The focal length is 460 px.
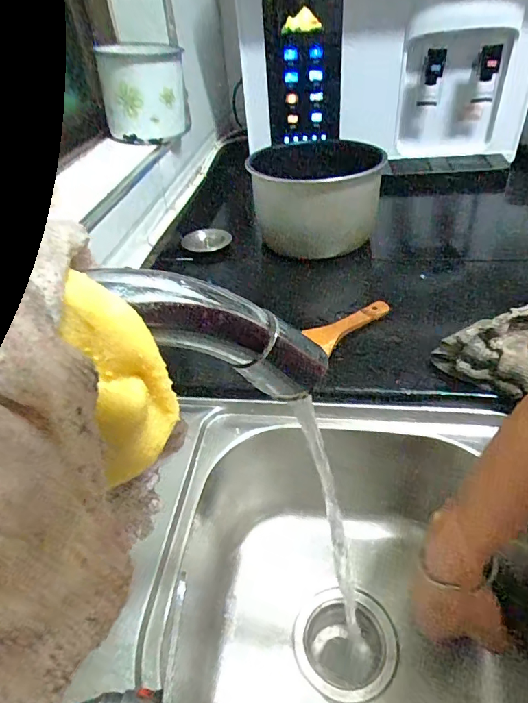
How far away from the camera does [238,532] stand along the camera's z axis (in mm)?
563

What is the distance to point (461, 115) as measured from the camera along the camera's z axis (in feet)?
3.07

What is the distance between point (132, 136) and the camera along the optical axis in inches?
28.76

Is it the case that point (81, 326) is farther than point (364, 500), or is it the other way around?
point (364, 500)

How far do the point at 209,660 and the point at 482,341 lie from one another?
433mm

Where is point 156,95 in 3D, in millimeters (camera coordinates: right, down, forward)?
(-164, -391, 699)

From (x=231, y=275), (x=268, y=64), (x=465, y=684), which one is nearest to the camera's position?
(x=465, y=684)

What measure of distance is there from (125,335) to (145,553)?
0.33 m

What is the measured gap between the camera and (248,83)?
0.94m

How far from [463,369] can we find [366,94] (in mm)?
709

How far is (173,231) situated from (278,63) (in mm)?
430

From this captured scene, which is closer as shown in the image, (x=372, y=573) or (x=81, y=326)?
(x=81, y=326)

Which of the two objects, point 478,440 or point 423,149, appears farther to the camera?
point 423,149

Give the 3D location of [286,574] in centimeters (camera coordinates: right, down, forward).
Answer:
(2.7, 26.7, 54.8)

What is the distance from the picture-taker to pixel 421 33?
32.11 inches

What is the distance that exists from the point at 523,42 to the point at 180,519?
3.339ft

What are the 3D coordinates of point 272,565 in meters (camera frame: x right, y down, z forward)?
(0.010, 0.257, 0.550)

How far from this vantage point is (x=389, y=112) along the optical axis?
3.122 feet

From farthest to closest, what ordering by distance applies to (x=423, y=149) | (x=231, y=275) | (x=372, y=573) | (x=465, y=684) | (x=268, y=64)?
(x=423, y=149) > (x=268, y=64) > (x=231, y=275) > (x=372, y=573) > (x=465, y=684)

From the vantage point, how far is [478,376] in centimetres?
47.9

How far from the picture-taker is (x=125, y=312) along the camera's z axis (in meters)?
0.13

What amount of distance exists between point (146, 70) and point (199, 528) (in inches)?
25.40

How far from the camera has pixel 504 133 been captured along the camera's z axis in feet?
3.57
